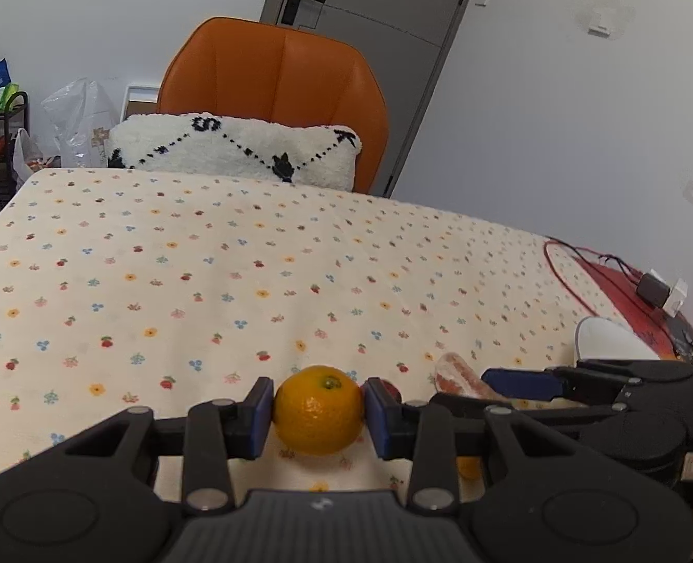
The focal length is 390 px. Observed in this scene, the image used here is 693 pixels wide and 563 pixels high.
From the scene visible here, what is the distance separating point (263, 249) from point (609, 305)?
1.568ft

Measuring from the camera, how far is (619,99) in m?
0.849

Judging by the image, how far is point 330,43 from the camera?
750 mm

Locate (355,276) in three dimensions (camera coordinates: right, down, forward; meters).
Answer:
(0.007, -0.004, 0.303)

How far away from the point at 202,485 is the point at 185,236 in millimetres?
243

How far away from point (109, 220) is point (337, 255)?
0.188 metres

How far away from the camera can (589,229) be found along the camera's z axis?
986mm

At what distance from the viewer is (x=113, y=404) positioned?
5.98 inches

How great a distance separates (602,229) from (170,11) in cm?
176.6

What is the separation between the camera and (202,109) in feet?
2.094

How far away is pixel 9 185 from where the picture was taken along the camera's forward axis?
1.159 meters

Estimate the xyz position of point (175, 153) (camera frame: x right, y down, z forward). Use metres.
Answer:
(-0.273, -0.210, 0.556)

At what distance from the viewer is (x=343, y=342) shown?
0.788ft

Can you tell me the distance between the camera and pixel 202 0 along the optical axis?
3.939 ft

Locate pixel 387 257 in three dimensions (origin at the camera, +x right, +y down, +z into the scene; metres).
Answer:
(0.037, -0.021, 0.345)

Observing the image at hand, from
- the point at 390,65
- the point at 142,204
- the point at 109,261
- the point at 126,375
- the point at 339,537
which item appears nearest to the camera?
the point at 339,537

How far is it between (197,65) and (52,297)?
0.594m

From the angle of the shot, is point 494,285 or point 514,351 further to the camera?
point 494,285

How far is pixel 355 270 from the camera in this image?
0.309 metres

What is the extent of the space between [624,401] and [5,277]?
0.360 m

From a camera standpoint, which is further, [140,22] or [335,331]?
[140,22]

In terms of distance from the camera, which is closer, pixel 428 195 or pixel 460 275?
pixel 460 275

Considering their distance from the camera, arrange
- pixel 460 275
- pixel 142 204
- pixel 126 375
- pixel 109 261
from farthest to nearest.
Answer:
pixel 460 275, pixel 142 204, pixel 109 261, pixel 126 375
